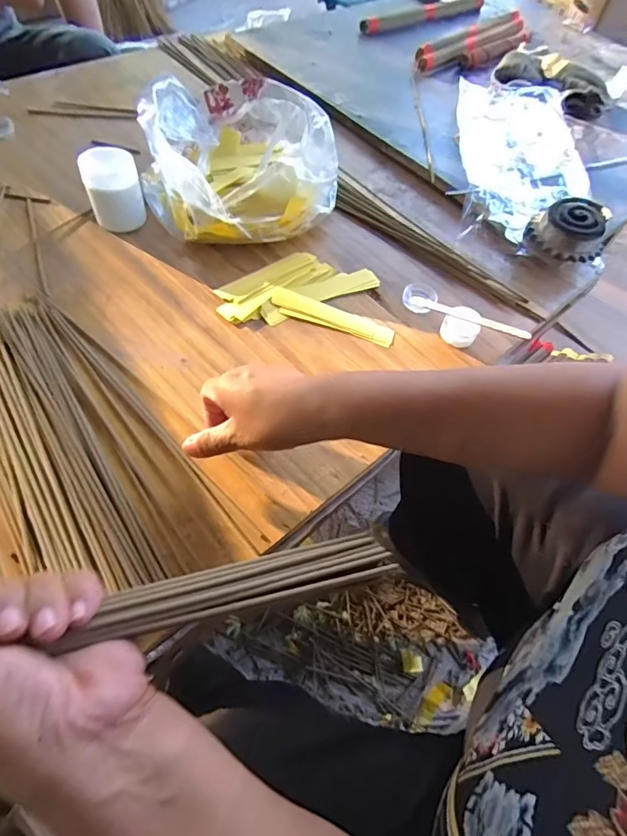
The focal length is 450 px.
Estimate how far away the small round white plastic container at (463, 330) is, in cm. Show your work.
Opposite edges: (461, 306), (461, 349)
True size: about 4.5 cm
Size in the image = 349 - 306 = 43 px
Depth = focal length * true size / size in the image = 450 * 4.5 / 43 = 47.1 cm
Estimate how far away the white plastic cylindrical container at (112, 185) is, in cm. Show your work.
Opposite edges: (101, 146), (125, 233)
True size: about 9.8 cm
Size in the image = sqrt((125 - 101)^2 + (233 - 146)^2) = 90 px
Depth = focal length * true size / size in the image = 450 * 9.8 / 90 = 49.0 cm
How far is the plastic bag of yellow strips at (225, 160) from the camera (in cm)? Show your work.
Opposite edges: (142, 174), (338, 174)
True size: about 22.9 cm
Size in the image = 338 - 142 = 196 px
Depth = focal length * true size / size in the image = 450 * 22.9 / 196 = 52.6 cm
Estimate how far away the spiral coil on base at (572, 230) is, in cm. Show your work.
Opposite edges: (525, 230), (606, 229)
True size: about 9.8 cm
Size in the image = sqrt((606 - 525)^2 + (230 - 229)^2) = 81 px
Depth = focal length * true size / size in the image = 450 * 9.8 / 81 = 54.4 cm
